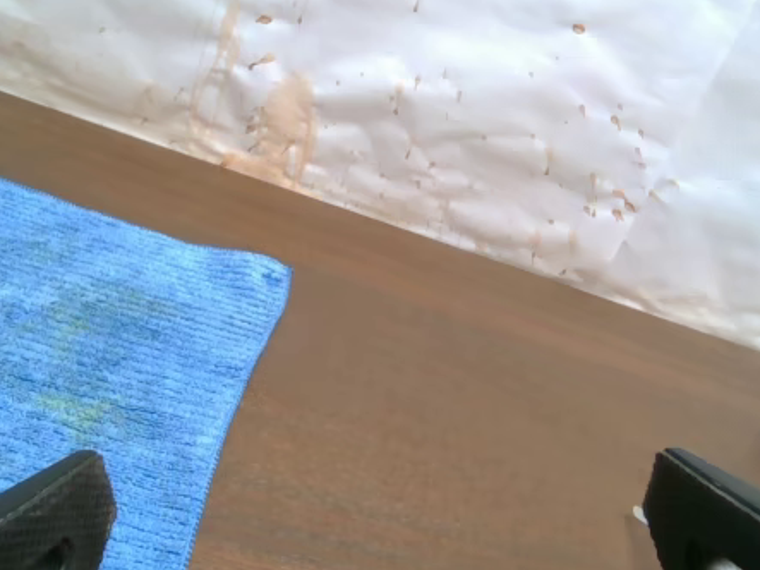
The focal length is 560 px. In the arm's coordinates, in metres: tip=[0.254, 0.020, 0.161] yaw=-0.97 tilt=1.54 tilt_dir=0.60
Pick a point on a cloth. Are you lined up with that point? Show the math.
Cloth: at (18, 364)
Where the gripper would land if lowered straight down: below the image
Offset right in the image: about -0.154 m
Offset up in the image: about 0.159 m
Image right, in the arm's axes = (cos(yaw), sin(yaw)) = (cos(-0.97), sin(-0.97)) = (0.565, -0.825)
Image up, in the arm's axes = (-sin(yaw), cos(yaw)) = (0.825, 0.565)
Move = offset right * image right + offset up * image up = -0.154 * (0.565, -0.825) + 0.159 * (0.825, 0.565) = (0.044, 0.217) m
Goal = tip + move = (0.254, 0.020) + (0.044, 0.217) = (0.298, 0.237) m
Distance to move = sqrt(0.044^2 + 0.217^2) = 0.221 m
Lined up (within 0.02 m)? 0.221 >= 0.02, so no
